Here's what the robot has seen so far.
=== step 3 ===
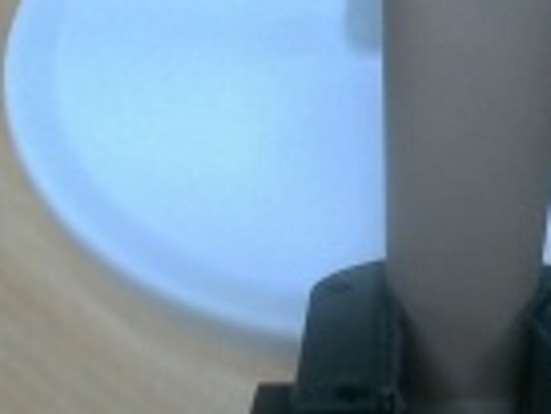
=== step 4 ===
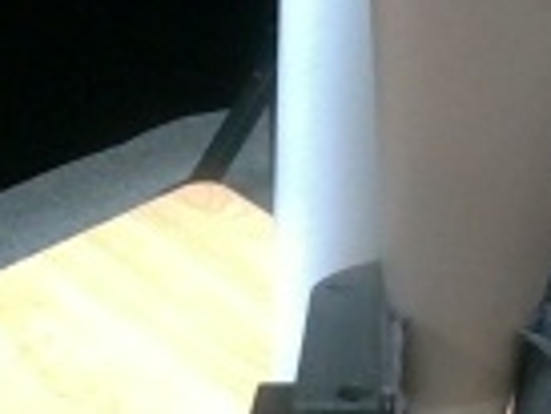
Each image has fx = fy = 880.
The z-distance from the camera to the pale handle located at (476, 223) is 8.0 centimeters.
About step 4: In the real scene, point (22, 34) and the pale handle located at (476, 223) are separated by 143.2 centimeters, point to point.
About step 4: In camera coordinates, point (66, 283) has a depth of 59.1 centimeters.
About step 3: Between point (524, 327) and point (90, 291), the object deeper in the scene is point (90, 291).
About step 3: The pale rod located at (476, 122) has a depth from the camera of 7.6 centimeters.
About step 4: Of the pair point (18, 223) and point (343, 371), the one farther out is point (18, 223).
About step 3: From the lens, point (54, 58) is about 25.9 centimeters away.
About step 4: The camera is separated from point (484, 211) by 7.9 centimeters.
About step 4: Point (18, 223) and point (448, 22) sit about 154.5 centimeters from each other.
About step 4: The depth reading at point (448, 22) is 7.0 centimeters.
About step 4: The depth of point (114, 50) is 154.6 centimeters.
